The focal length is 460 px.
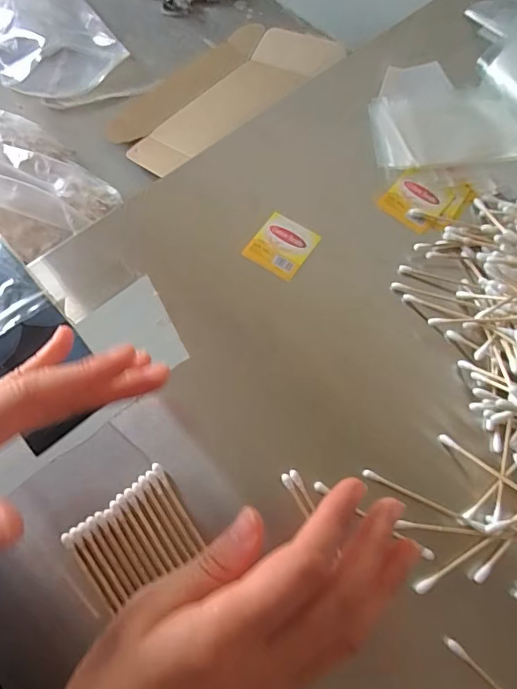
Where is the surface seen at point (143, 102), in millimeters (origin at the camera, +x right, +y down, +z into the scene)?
(-252, -532, 1005)

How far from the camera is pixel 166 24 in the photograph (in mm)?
1058

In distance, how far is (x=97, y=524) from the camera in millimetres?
252

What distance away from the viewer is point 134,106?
1.002 meters

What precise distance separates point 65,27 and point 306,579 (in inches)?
46.18

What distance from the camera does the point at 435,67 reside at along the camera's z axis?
37.6 centimetres

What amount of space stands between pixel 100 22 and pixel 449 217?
1.084m

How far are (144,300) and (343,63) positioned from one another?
27.8 cm

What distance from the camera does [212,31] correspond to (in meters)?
1.033

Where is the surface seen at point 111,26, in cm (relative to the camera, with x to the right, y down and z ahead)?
(-35.0, -75.6, 108.9)

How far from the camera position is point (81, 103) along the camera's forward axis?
979 mm

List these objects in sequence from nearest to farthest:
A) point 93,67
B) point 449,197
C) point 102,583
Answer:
1. point 102,583
2. point 449,197
3. point 93,67

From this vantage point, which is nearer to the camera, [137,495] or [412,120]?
[137,495]

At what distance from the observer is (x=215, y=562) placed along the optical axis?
7.48 inches

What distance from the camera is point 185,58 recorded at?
1033mm

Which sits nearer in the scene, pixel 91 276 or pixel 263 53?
pixel 91 276

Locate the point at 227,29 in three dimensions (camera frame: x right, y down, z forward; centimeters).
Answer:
(-7.0, -70.7, 102.7)

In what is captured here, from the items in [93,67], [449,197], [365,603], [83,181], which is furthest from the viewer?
[93,67]

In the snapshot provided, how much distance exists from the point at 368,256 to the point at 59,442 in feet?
0.750

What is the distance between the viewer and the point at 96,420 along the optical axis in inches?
10.79

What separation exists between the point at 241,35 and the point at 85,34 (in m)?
0.336

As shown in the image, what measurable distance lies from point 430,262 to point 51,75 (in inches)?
40.64

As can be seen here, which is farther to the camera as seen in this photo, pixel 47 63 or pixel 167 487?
pixel 47 63
